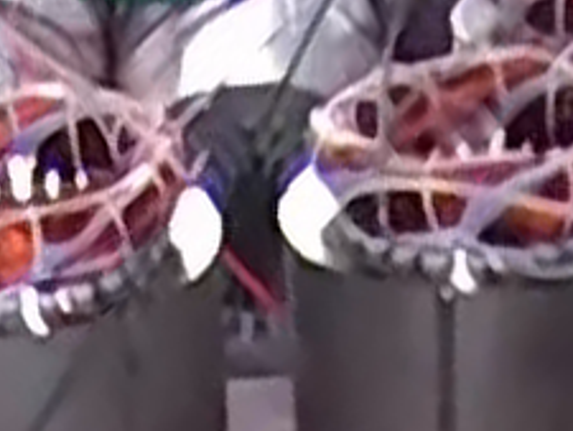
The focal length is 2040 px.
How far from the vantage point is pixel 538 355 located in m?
0.781

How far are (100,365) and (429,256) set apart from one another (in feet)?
0.429

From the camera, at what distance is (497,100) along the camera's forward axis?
86.2 centimetres

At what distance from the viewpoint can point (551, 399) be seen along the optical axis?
786 millimetres

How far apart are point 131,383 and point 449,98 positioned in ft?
0.602

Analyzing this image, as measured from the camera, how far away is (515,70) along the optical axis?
0.859m

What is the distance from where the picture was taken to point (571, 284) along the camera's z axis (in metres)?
0.773

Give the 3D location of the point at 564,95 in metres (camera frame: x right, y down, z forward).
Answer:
(0.111, -0.048, 0.844)

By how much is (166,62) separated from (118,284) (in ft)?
0.846

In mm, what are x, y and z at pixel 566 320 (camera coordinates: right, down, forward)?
(103, 39, 774)

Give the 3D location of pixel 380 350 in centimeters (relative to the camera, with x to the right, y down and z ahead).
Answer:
(3.6, 5.3, 80.2)

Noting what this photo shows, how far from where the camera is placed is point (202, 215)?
78.4cm

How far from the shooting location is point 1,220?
2.480 ft

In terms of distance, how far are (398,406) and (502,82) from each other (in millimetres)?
143

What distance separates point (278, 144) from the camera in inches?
37.64

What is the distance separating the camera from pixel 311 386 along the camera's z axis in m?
0.857
